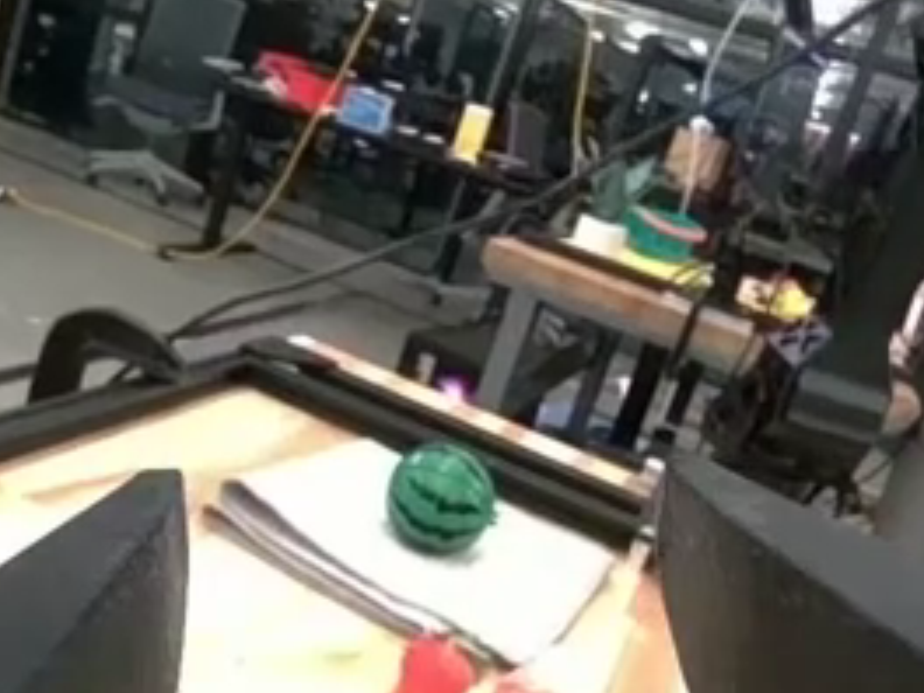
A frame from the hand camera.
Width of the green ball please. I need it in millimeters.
64 mm wide.
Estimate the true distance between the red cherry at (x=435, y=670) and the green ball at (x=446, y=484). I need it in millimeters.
Around 144 mm.
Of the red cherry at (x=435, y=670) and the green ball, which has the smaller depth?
The red cherry is in front.
